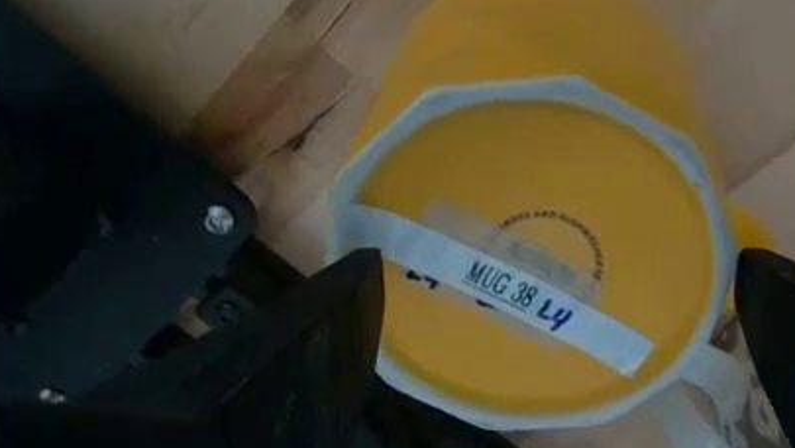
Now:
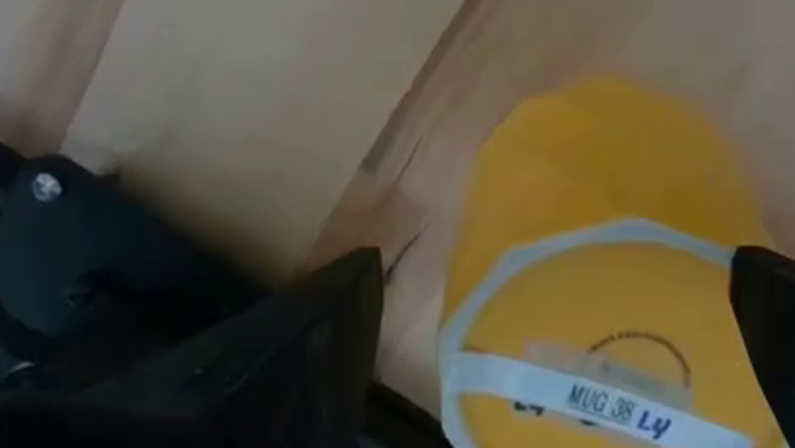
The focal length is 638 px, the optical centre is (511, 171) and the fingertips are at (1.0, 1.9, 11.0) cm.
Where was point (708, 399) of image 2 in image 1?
[616, 295]
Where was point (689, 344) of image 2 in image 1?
[607, 233]
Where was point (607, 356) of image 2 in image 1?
[517, 234]
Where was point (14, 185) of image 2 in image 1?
out of view
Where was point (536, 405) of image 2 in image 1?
[431, 277]
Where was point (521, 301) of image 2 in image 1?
[436, 157]
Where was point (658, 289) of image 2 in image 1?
[585, 170]
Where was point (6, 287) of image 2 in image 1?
out of view
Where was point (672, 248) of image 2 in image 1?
[608, 117]
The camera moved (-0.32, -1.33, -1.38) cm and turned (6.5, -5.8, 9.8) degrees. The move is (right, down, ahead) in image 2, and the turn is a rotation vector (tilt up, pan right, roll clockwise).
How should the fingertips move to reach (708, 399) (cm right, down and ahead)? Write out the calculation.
In image 1: (616, 295)
Lens distortion: small
With the camera's turn undone = (616, 295) rotated by (-6.5, 5.8, -9.8) degrees = (715, 349)
Parallax in y = 349 - 399 = -50 px
Pixels from centre = 349 - 171 = 178 px
Depth = (focal length * move down - pixels from centre * move ahead) / parallax = (638 * (-1.33) - 178 * (-1.38)) / (-50) = (-848.54 - (-245.64)) / (-50) = -602.9 / (-50) = 12.1 cm
Right of the camera = (x - centre x) * depth / focal length = (708 - 511) * 12.1 / 638 = 3.7 cm
Down from the camera = (y - centre y) * depth / focal length = (399 - 171) * 12.1 / 638 = 4.3 cm
From the fingertips = (right, down, depth) - fingertips = (3.7, 4.3, 12.1) - (1.0, 1.9, 11.0) = (2.7, 2.4, 1.1) cm
Between the fingers? no
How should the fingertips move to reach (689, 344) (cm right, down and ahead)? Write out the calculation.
In image 1: (607, 233)
Lens distortion: small
With the camera's turn undone = (607, 233) rotated by (-6.5, 5.8, -9.8) degrees = (692, 285)
Parallax in y = 285 - 344 = -59 px
Pixels from centre = 285 - 171 = 114 px
Depth = (focal length * move down - pixels from centre * move ahead) / parallax = (638 * (-1.33) - 114 * (-1.38)) / (-59) = (-848.54 - (-157.32)) / (-59) = -691.22 / (-59) = 11.7 cm
Right of the camera = (x - centre x) * depth / focal length = (689 - 511) * 11.7 / 638 = 3.3 cm
Down from the camera = (y - centre y) * depth / focal length = (344 - 171) * 11.7 / 638 = 3.2 cm
From the fingertips = (right, down, depth) - fingertips = (3.3, 3.2, 11.7) - (1.0, 1.9, 11.0) = (2.3, 1.3, 0.7) cm
Between the fingers? maybe
